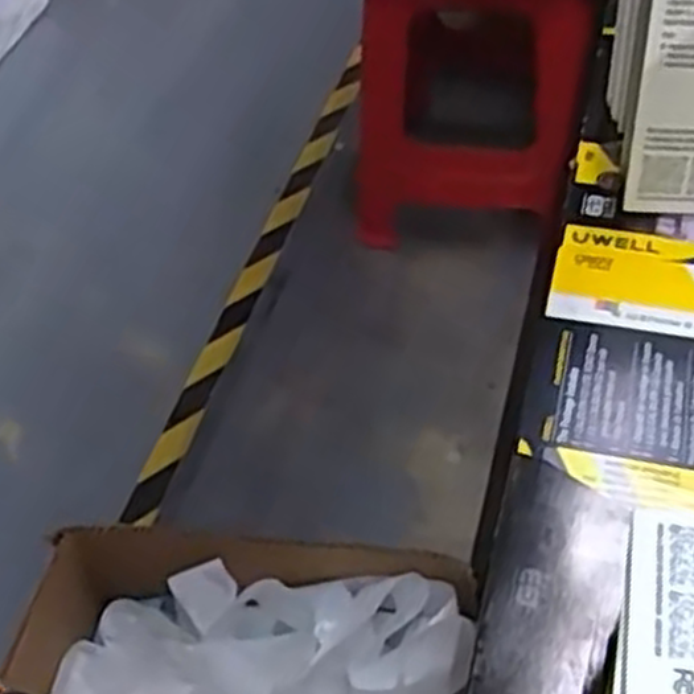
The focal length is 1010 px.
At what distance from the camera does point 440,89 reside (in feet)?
5.824

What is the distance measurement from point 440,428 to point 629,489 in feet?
3.318

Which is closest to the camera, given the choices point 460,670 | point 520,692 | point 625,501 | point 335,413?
point 520,692

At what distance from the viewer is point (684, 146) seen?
373mm

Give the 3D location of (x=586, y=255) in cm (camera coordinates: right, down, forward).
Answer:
(9.3, -3.5, 38.6)

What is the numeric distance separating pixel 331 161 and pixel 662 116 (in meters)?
1.423

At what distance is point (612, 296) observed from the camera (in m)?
0.366

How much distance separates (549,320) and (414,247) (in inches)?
44.36

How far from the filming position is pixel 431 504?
1.284 meters

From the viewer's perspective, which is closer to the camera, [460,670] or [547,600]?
[547,600]

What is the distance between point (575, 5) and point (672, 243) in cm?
93.8

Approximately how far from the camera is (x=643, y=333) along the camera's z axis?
0.354 m

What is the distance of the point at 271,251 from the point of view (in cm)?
154.7

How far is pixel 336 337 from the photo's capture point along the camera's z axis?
144.2cm

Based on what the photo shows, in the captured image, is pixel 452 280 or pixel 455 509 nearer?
pixel 455 509

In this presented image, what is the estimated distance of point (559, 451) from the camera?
320mm

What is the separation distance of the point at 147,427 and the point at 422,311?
41.7cm

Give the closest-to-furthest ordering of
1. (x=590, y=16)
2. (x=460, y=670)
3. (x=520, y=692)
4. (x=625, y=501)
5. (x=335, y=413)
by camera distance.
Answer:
(x=520, y=692), (x=625, y=501), (x=460, y=670), (x=590, y=16), (x=335, y=413)

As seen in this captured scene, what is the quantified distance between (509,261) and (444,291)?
0.102 metres

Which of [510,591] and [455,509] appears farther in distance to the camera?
[455,509]

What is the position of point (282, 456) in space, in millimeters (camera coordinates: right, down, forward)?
(-85, 147, 1356)

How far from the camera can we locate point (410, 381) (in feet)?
4.497

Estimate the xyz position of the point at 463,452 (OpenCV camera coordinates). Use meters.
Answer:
(0.149, 0.135, 1.277)
